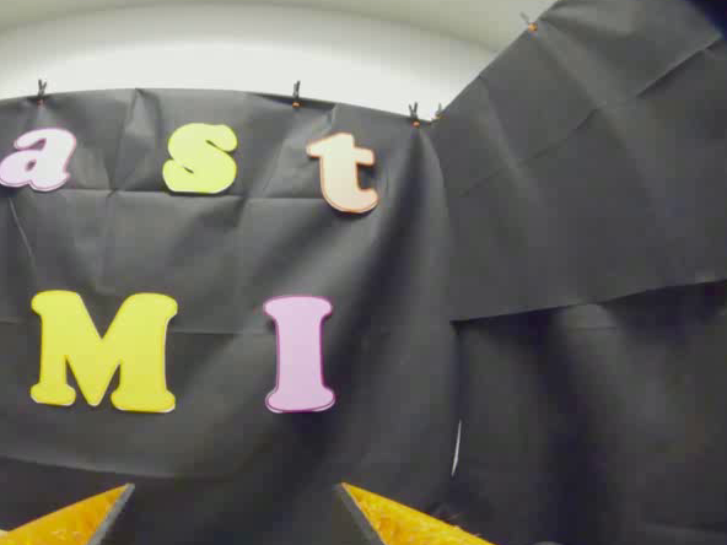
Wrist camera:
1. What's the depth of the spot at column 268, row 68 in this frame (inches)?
43.4
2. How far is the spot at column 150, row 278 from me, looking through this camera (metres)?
0.819
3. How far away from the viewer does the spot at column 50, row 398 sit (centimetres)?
64.6
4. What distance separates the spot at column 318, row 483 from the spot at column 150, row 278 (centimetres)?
71.1
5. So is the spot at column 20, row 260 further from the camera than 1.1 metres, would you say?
no
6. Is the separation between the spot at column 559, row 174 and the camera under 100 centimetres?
yes
